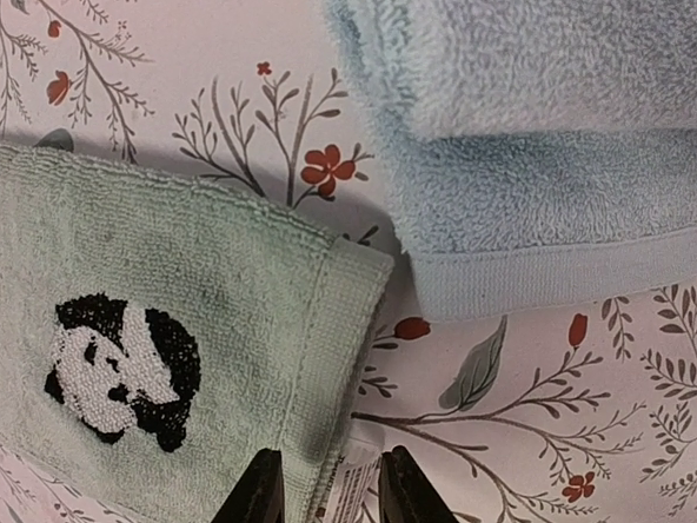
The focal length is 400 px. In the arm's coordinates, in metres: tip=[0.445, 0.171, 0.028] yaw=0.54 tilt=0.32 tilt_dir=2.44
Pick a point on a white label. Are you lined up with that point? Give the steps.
White label: at (349, 484)
Spot straight below the gripper: (333, 445)
Gap right in the image ≈ 0.003 m
Gap up in the image ≈ -0.022 m
Image right, in the arm's axes = (cos(yaw), sin(yaw)) = (cos(0.54), sin(0.54)) = (0.858, 0.514)
Image up, in the arm's axes = (-sin(yaw), cos(yaw)) = (-0.514, 0.858)
Move = gap right × image right + gap up × image up = 0.003 × (0.858, 0.514) + (-0.022) × (-0.514, 0.858) = (0.014, -0.017) m
New position = tip + move = (0.445, 0.171) + (0.014, -0.017) = (0.459, 0.154) m
Length of the move = √(0.014² + (-0.017)²) = 0.022 m
Lined up (within 0.02 m)? 0.022 ≥ 0.02, so no
